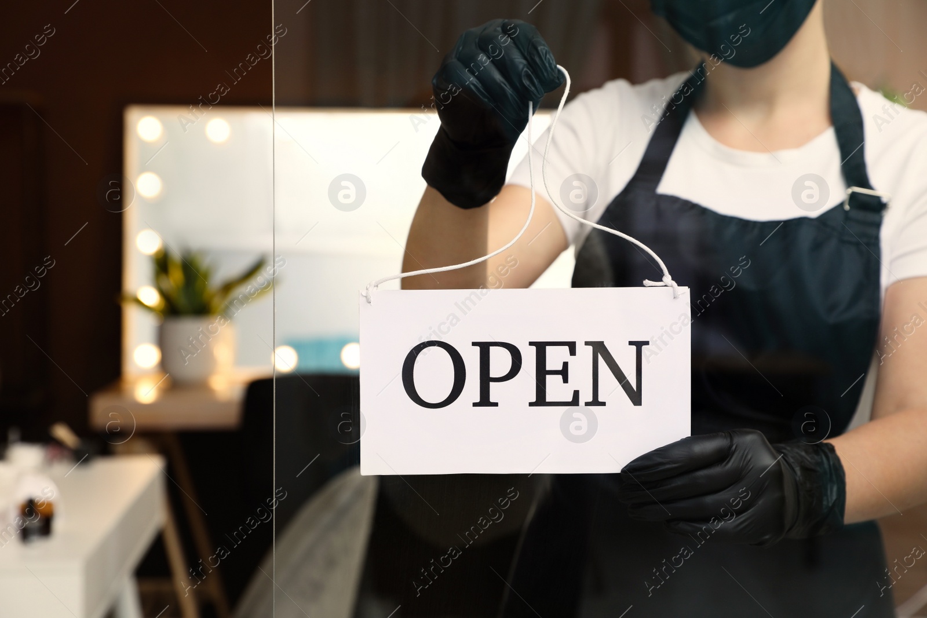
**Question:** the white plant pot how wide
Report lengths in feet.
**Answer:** 0.5 feet

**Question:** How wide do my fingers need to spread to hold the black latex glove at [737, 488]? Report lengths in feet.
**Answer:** 0.3 feet

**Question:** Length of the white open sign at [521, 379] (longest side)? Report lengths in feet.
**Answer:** 0.8 feet

